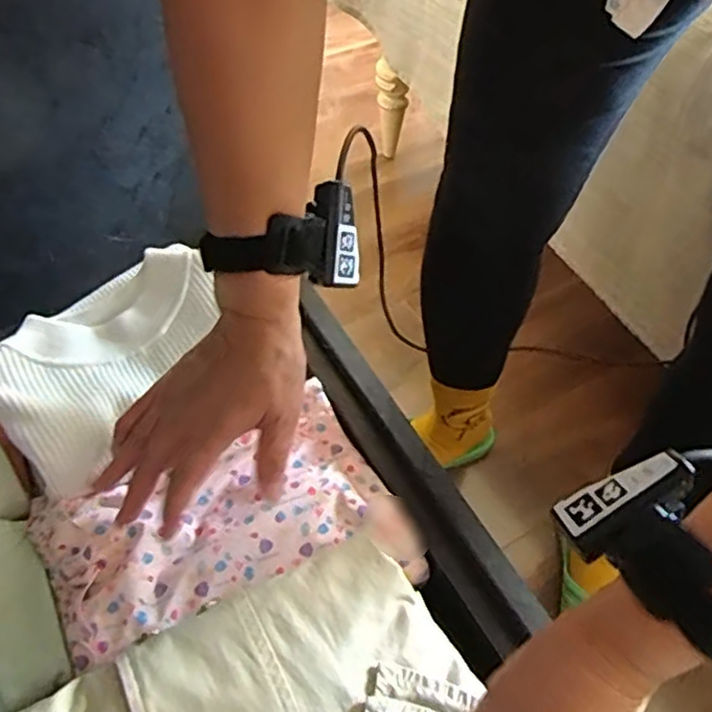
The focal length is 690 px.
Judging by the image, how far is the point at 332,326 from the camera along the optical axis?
55.5cm

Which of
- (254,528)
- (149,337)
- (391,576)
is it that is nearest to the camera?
(391,576)

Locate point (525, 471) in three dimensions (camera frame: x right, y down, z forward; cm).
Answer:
(24.7, 16.7, 100.1)

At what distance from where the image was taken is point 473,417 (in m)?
0.91

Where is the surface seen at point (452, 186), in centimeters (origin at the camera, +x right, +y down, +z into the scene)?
(8.7, -15.3, 62.2)

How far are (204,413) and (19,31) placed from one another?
323 millimetres

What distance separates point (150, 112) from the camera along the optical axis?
2.030ft

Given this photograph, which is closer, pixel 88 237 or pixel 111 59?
pixel 111 59

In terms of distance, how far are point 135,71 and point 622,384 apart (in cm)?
79.7

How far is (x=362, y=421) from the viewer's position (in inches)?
21.41

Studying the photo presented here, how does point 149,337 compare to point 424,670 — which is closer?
point 424,670

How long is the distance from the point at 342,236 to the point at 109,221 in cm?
30.7

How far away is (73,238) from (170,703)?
432 millimetres

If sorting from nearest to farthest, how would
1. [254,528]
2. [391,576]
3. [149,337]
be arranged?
[391,576], [254,528], [149,337]

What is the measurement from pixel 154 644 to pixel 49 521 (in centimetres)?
11.8

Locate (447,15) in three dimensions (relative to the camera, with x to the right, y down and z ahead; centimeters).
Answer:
(13.3, -49.1, 99.5)

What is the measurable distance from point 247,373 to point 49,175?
30.5 cm

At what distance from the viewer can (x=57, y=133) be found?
1.881 feet

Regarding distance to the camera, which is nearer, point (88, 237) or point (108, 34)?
point (108, 34)

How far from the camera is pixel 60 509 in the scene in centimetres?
45.4

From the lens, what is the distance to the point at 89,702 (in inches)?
15.06

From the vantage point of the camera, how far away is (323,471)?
51.1 centimetres

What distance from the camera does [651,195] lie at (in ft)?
2.60
